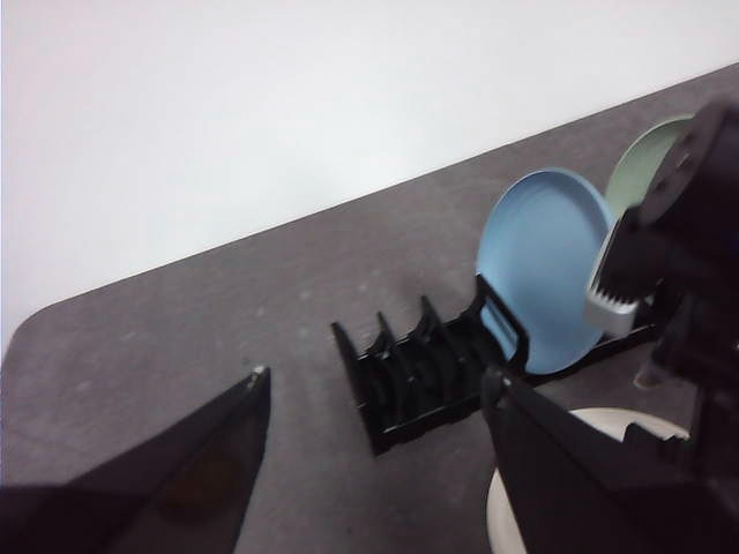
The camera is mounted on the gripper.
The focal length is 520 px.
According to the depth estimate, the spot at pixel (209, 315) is 73.3 cm from the camera.
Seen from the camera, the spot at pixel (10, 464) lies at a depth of 60.2 cm.
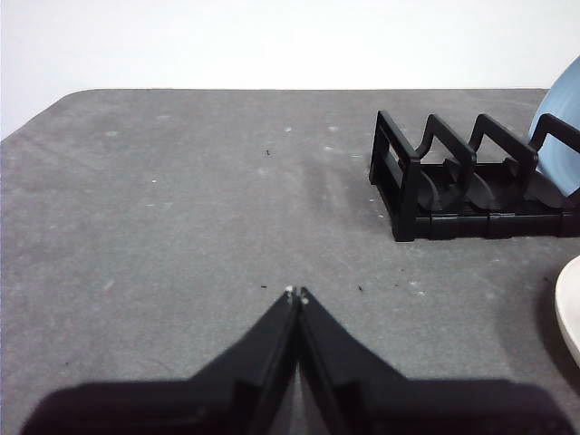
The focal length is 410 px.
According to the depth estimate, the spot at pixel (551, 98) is 44.8 cm from the camera.
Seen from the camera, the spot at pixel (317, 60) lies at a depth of 73.7 cm.
